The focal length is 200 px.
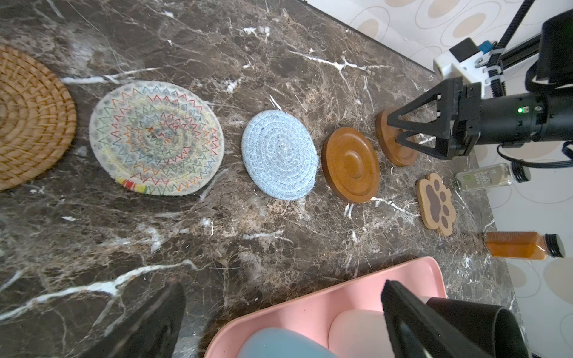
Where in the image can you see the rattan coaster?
[30, 120]

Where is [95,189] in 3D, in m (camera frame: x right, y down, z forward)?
(-0.151, 0.007, 0.161)

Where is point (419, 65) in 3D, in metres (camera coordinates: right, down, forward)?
(0.355, -0.279, 0.525)

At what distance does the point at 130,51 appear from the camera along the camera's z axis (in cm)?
19.4

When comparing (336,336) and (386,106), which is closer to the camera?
(336,336)

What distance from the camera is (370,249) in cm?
29.2

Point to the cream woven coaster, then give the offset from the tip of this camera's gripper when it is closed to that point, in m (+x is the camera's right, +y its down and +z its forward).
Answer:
(157, 137), offset (-0.115, -0.087, 0.089)

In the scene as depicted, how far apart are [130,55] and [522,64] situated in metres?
0.878

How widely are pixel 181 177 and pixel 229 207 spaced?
0.053 meters

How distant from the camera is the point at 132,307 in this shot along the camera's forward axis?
0.156 meters

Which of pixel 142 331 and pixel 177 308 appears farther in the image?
pixel 177 308

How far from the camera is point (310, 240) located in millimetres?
246

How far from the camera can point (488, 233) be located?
0.477 m

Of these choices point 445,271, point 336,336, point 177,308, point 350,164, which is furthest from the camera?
point 445,271

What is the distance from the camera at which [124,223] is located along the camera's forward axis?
0.540 ft

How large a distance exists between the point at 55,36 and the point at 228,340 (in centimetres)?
28.4

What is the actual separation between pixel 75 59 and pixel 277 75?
204 millimetres

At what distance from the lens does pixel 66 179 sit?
15.4 centimetres

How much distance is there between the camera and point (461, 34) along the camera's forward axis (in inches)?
19.24
